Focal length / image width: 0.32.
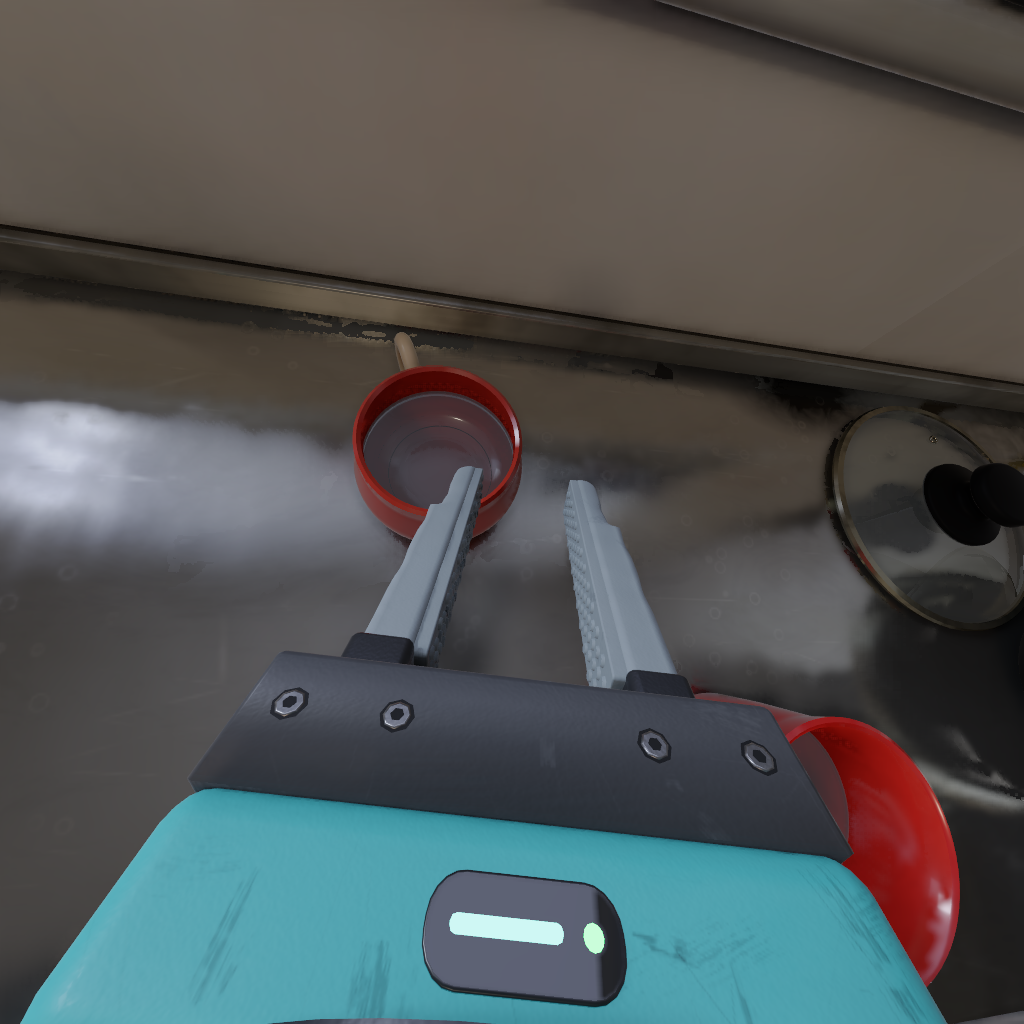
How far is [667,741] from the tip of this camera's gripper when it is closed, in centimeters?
12.2

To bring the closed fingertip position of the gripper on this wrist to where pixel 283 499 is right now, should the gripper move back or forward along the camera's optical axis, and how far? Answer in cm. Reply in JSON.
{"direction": "forward", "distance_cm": 8.7}

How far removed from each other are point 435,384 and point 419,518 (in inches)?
3.53

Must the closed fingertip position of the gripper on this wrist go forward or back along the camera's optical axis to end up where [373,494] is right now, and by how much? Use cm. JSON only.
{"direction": "forward", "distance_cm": 3.8}

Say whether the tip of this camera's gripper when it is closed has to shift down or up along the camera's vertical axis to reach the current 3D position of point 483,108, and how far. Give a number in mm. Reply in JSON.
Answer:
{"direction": "up", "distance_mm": 186}

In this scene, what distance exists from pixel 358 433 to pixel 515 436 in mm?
85

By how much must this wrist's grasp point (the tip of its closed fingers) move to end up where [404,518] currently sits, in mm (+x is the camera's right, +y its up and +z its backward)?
(-64, -13, -39)

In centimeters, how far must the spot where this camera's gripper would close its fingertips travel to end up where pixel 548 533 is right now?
11.8

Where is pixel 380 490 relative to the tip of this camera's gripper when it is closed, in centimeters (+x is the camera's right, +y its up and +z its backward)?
(-7.3, 0.2, -2.6)

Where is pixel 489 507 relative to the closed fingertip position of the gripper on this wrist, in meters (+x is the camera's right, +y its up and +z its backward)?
(-0.018, -0.007, -0.045)

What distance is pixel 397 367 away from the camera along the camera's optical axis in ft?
0.971

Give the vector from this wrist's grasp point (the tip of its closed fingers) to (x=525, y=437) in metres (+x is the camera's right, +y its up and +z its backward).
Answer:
(0.005, 0.050, -0.131)

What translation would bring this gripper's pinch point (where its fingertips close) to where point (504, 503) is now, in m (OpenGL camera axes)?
(-0.010, -0.004, -0.059)

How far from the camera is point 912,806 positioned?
0.607ft

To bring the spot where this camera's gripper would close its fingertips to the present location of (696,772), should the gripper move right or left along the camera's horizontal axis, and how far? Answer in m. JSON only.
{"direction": "right", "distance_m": 0.020}

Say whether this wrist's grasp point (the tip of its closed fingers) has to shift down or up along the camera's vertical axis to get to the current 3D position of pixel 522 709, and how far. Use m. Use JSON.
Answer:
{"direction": "down", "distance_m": 0.039}

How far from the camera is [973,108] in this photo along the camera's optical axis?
179 millimetres

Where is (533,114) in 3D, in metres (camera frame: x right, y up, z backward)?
(0.010, 0.194, -0.185)

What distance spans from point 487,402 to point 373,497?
0.092 meters

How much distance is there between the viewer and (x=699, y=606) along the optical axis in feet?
0.940
